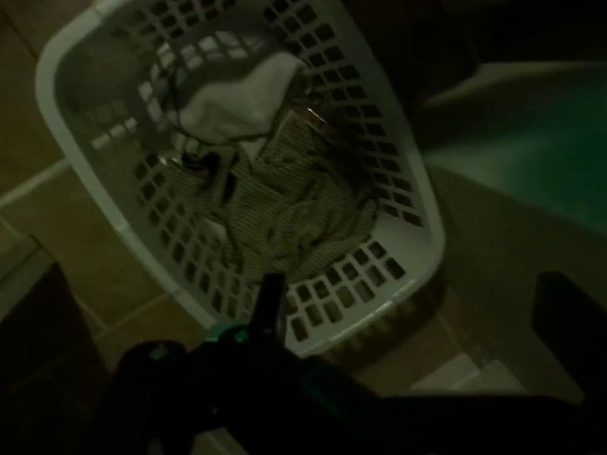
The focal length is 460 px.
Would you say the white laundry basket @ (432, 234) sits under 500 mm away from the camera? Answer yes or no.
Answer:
No
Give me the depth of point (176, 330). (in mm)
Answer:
1067 mm
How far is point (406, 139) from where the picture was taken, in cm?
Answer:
70.6 cm
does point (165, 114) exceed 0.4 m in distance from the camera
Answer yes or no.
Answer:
Yes
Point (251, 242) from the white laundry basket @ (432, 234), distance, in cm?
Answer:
33.8 cm
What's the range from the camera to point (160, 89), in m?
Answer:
0.782 m
